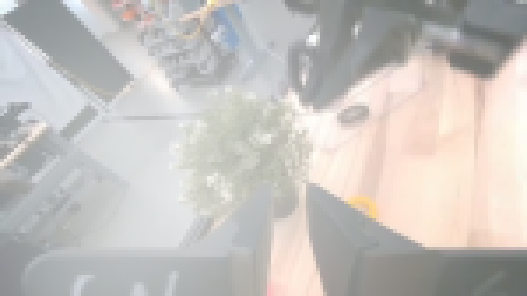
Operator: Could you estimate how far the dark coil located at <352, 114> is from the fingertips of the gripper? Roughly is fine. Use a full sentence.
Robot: The distance separating the dark coil located at <352, 114> from the fingertips is 44 cm.
